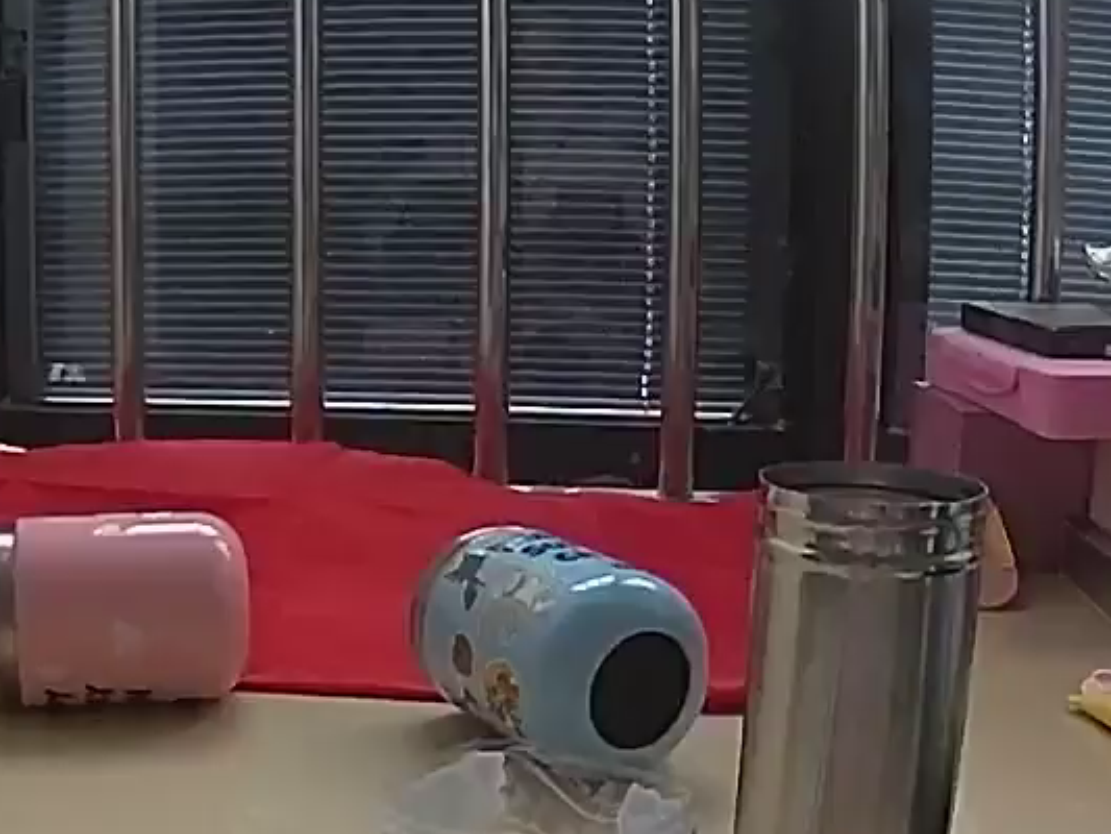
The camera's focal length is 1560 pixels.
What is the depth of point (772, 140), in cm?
106.1
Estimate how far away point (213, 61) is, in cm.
109.0
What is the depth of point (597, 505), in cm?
100.2
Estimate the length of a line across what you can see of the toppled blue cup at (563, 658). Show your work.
True size ≈ 12.5 cm
Endpoints: (412, 599), (702, 712)
Apparent size = √((702 - 412)² + (712 - 599)²) = 311 px
